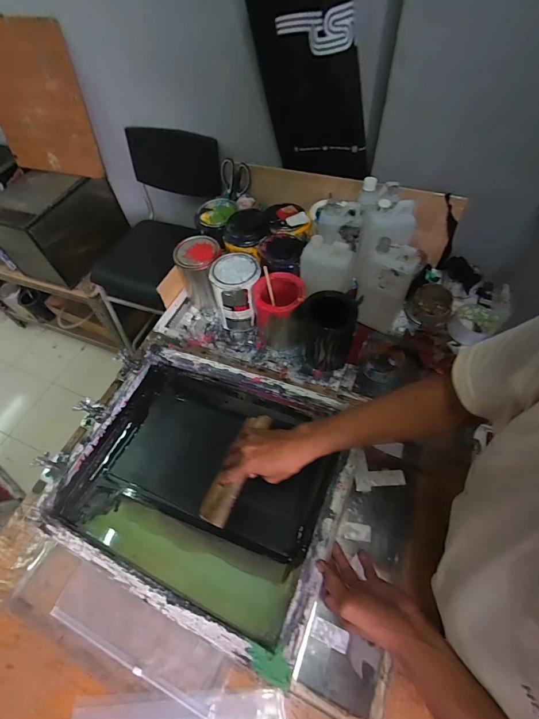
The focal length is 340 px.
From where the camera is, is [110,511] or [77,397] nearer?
[110,511]

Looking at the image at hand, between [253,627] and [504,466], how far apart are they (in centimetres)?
40.3

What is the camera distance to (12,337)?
5.920 ft

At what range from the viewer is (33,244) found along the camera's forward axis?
42.25 inches

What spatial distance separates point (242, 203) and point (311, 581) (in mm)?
866

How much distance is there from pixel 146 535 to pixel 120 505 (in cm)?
7.9

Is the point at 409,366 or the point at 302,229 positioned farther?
the point at 302,229

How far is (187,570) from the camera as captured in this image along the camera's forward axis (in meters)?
0.525

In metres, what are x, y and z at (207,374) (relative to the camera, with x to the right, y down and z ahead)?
(-0.130, 0.032, 0.712)

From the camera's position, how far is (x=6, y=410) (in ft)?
5.196

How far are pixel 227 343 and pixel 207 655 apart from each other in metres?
0.567

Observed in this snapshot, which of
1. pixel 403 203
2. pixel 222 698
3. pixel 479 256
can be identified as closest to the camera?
pixel 222 698

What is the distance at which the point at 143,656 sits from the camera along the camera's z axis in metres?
0.506

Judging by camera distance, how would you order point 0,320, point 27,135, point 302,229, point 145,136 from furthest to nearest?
point 0,320, point 27,135, point 145,136, point 302,229

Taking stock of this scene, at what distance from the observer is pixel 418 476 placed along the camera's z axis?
62.2 cm

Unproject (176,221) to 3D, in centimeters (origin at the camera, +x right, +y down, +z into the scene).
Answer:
(-33.0, -48.9, 121.0)

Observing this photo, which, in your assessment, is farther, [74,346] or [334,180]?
[74,346]

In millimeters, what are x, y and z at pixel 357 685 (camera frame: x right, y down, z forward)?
(123, 455, 475)

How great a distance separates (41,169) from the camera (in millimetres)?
1181

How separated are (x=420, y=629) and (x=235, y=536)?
0.916ft

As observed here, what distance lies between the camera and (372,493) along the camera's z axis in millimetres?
619

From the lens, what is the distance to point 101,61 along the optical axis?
3.676ft

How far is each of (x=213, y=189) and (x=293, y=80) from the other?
1.238ft
